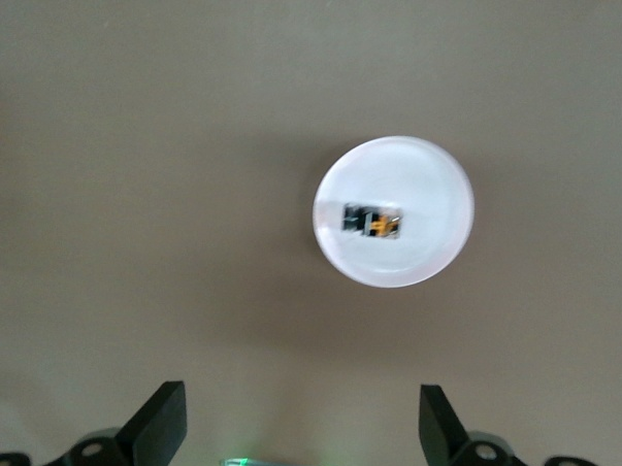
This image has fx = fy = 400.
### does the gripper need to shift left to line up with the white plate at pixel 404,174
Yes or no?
No.

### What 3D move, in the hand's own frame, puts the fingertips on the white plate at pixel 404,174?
Right 9.7 centimeters; up 11.0 centimeters; forward 31.1 centimeters.

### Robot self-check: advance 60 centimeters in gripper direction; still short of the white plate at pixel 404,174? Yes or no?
No.

